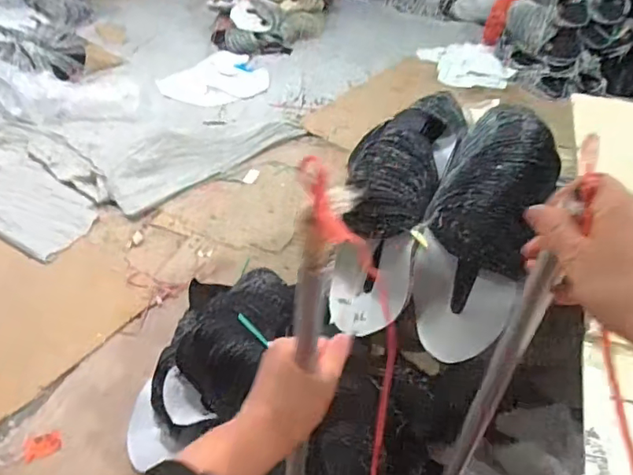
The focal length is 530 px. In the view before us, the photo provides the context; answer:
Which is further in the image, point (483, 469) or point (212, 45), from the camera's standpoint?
point (212, 45)

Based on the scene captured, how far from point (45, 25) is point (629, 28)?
8.210 ft

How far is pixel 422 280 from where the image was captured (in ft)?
3.060

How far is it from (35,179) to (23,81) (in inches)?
22.58

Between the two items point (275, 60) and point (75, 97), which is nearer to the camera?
point (75, 97)

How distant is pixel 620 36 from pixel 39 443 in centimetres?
254.0

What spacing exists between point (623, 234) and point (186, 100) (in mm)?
2142

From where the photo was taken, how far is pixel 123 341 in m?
1.295

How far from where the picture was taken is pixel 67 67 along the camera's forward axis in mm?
2191

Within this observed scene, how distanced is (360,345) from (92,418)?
0.611 meters

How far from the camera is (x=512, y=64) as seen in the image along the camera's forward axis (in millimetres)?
2395

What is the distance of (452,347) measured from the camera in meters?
0.936

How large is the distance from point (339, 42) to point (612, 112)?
2.115m

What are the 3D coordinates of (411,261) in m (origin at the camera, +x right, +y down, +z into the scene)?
(0.166, 0.042, 0.931)

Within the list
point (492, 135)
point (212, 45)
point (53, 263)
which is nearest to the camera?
point (492, 135)

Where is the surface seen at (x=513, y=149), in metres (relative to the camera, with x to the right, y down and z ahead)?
(0.332, -0.149, 0.895)

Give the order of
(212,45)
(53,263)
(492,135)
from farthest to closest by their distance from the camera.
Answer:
(212,45) → (53,263) → (492,135)

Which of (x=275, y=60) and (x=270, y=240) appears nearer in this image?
(x=270, y=240)

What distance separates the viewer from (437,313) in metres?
0.934

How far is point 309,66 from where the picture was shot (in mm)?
2482

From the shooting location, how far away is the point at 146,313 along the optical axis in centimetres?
136.5

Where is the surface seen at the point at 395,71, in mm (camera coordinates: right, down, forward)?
(375, -790, 2524)

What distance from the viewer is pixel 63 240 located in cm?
154.8
